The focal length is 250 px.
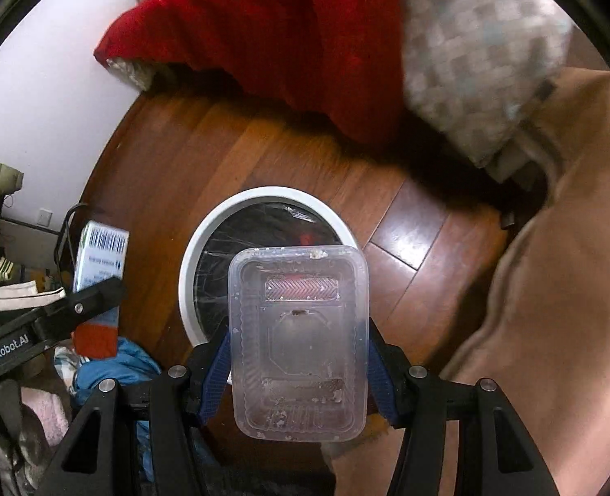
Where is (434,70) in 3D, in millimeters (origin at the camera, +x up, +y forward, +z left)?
(240, 244, -176)

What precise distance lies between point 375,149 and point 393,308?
0.369 metres

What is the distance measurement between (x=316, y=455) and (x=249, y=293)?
1.932 ft

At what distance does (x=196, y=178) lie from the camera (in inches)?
28.55

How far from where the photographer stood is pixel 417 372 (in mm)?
71

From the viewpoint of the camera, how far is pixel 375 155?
0.556m

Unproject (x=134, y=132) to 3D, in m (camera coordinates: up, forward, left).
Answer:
(0.604, 0.973, 0.862)

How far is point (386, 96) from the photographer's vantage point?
1.150 ft

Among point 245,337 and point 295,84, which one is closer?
point 245,337

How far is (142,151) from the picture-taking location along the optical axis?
2.928ft

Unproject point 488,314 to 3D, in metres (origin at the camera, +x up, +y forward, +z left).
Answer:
(-0.089, 0.275, -0.257)

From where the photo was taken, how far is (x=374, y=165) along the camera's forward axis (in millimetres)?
552

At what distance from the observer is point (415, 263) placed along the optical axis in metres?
0.486

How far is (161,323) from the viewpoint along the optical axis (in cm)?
66.7

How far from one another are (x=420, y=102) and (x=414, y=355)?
46.8cm

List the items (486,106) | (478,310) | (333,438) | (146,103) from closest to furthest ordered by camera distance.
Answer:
(333,438) < (486,106) < (478,310) < (146,103)

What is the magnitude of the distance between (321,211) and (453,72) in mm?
259

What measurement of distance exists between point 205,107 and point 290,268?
94.8 centimetres

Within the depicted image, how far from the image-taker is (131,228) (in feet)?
2.632

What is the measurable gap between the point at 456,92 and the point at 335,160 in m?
0.366

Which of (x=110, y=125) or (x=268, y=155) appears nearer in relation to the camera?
(x=268, y=155)

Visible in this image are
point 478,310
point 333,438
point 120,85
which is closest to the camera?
point 333,438

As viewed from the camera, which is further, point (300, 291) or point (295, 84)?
point (295, 84)
